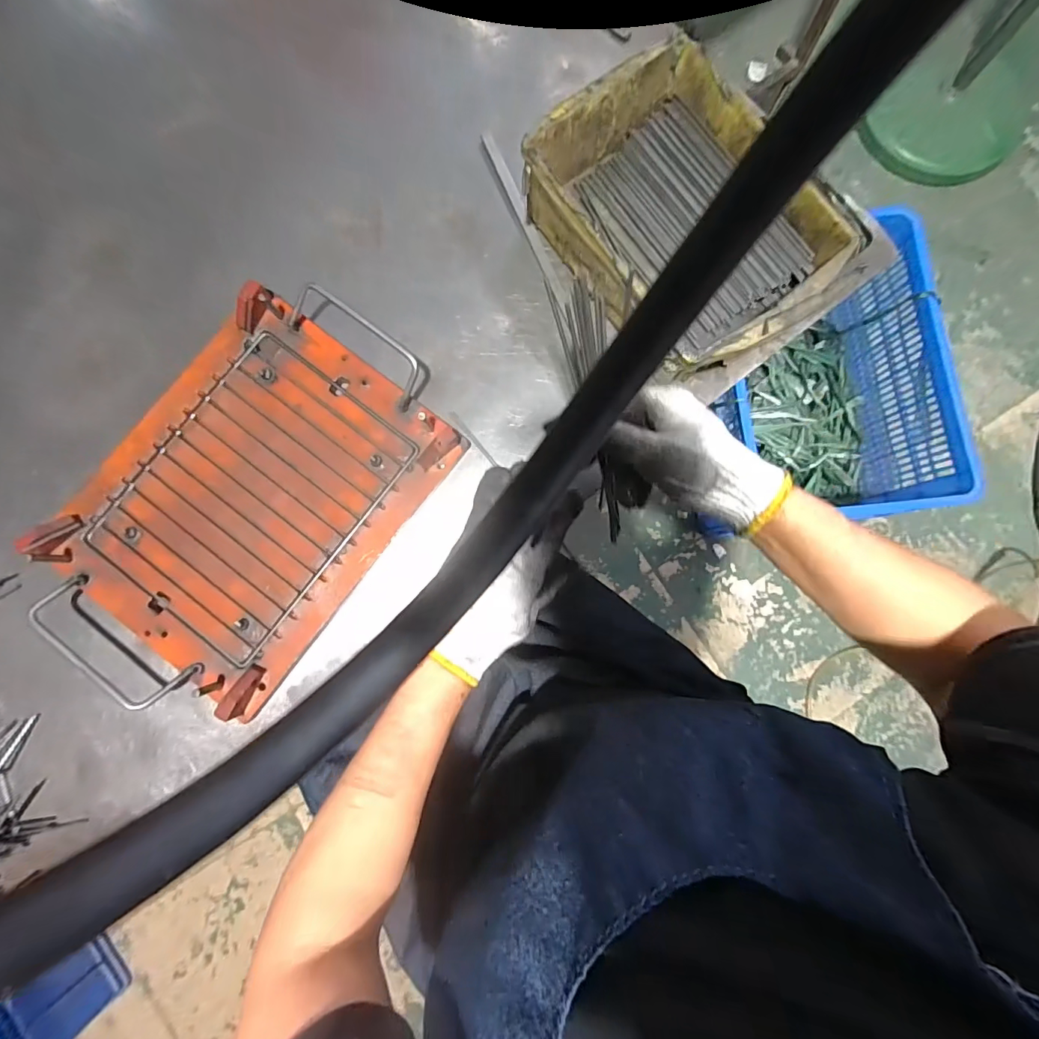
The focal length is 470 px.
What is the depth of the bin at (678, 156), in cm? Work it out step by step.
Edges: (581, 90), (782, 316)
Physical size ≈ 26.7 cm
Size in pixels = √((782 - 581)² + (316 - 90)²) = 302 px
Depth = focal length × physical size / size in pixels = 470 × 26.7 / 302 = 41.6 cm
